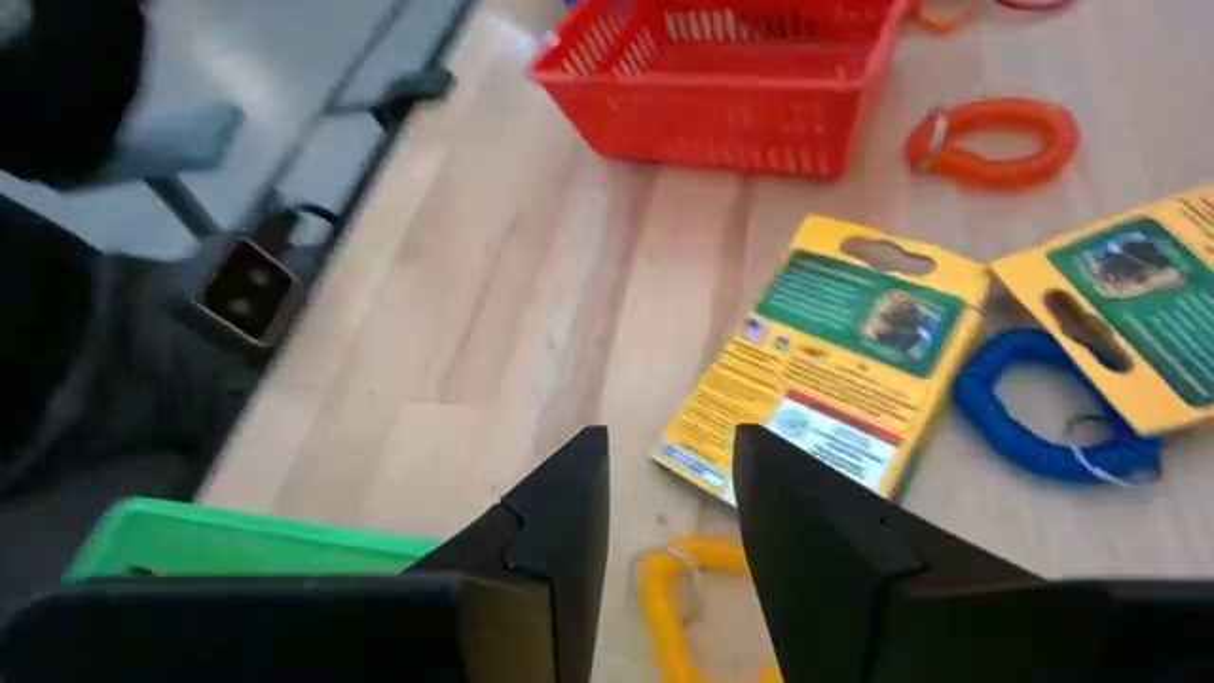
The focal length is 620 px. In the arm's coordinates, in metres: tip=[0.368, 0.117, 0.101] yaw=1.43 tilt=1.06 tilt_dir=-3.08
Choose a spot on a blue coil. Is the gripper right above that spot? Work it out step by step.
Blue coil: at (1044, 410)
Spot straight below the gripper: (756, 601)
Error right in the image: about 0.094 m
Error up in the image: about 0.047 m
Image right, in the arm's axes = (cos(yaw), sin(yaw)) = (cos(1.43), sin(1.43)) = (0.140, 0.990)
Image up, in the arm's axes = (-sin(yaw), cos(yaw)) = (-0.990, 0.140)
Move = error right * image right + error up * image up = 0.094 * (0.140, 0.990) + 0.047 * (-0.990, 0.140) = (-0.033, 0.100) m
Target = tip + move = (0.368, 0.117) + (-0.033, 0.100) = (0.335, 0.217) m
Distance to move = sqrt((-0.033)^2 + 0.100^2) = 0.105 m
Lined up (within 0.02 m)? 0.105 >= 0.02, so no
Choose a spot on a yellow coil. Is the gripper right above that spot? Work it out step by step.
Yellow coil: at (668, 581)
Spot straight below the gripper: (756, 601)
Error right in the image: about -0.025 m
Error up in the image: about 0.008 m
Image right, in the arm's axes = (cos(yaw), sin(yaw)) = (cos(1.43), sin(1.43)) = (0.140, 0.990)
Image up, in the arm's axes = (-sin(yaw), cos(yaw)) = (-0.990, 0.140)
Move = error right * image right + error up * image up = -0.025 * (0.140, 0.990) + 0.008 * (-0.990, 0.140) = (-0.011, -0.024) m
Target = tip + move = (0.368, 0.117) + (-0.011, -0.024) = (0.357, 0.093) m
Distance to move = sqrt((-0.011)^2 + (-0.024)^2) = 0.026 m
Lined up (within 0.02 m)? 0.026 >= 0.02, so no
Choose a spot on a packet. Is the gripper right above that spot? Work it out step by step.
Packet: at (824, 380)
Spot straight below the gripper: (756, 601)
Error right in the image: about 0.034 m
Error up in the image: about 0.062 m
Image right, in the arm's axes = (cos(yaw), sin(yaw)) = (cos(1.43), sin(1.43)) = (0.140, 0.990)
Image up, in the arm's axes = (-sin(yaw), cos(yaw)) = (-0.990, 0.140)
Move = error right * image right + error up * image up = 0.034 * (0.140, 0.990) + 0.062 * (-0.990, 0.140) = (-0.057, 0.042) m
Target = tip + move = (0.368, 0.117) + (-0.057, 0.042) = (0.311, 0.159) m
Distance to move = sqrt((-0.057)^2 + 0.042^2) = 0.071 m
Lined up (within 0.02 m)? 0.071 >= 0.02, so no
